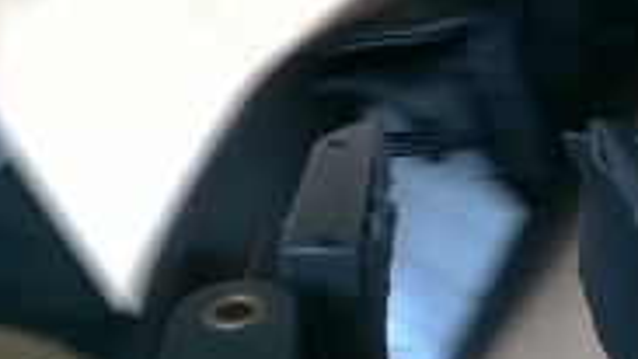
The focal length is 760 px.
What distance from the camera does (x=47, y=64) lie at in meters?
0.304

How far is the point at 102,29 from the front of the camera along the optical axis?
299 mm

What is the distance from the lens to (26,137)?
0.989 feet

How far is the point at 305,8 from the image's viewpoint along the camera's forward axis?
274 millimetres

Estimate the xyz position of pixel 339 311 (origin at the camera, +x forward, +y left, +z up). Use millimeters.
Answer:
(75, -2, -13)

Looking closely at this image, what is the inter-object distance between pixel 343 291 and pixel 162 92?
0.224 meters

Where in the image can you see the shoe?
(559, 8)

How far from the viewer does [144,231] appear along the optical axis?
27.9 centimetres

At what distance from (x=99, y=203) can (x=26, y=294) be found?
108 mm

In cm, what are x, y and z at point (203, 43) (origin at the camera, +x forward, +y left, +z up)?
(28.4, 4.1, 5.0)

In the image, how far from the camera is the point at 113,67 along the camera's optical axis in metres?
0.295

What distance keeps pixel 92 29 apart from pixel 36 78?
0.028 m

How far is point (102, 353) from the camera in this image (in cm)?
35.3

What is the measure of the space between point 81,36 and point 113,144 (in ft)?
0.152

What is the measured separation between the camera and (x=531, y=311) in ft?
0.763
